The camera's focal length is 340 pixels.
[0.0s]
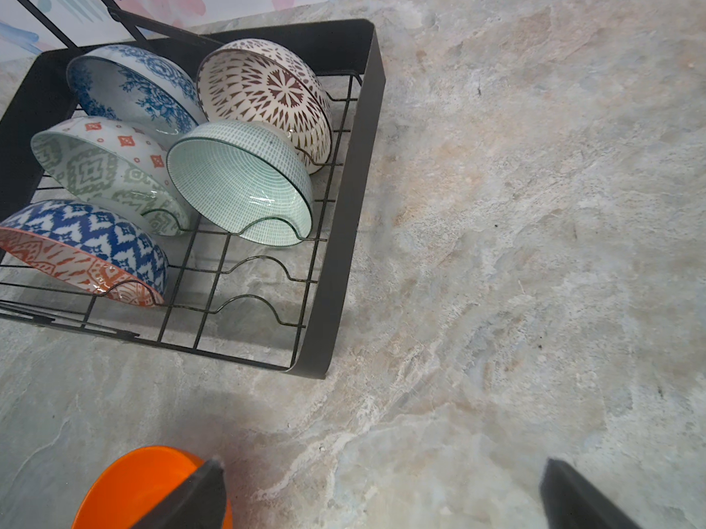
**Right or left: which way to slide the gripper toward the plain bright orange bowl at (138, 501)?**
left

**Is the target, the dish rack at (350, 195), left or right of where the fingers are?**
left

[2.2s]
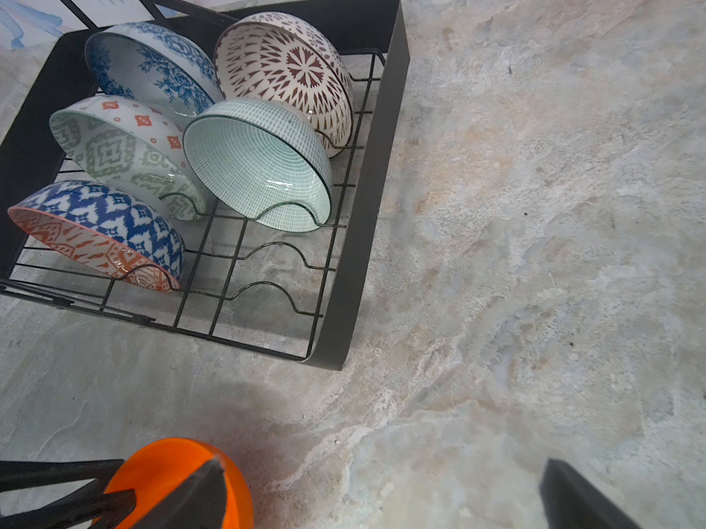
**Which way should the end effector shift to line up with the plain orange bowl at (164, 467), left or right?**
left

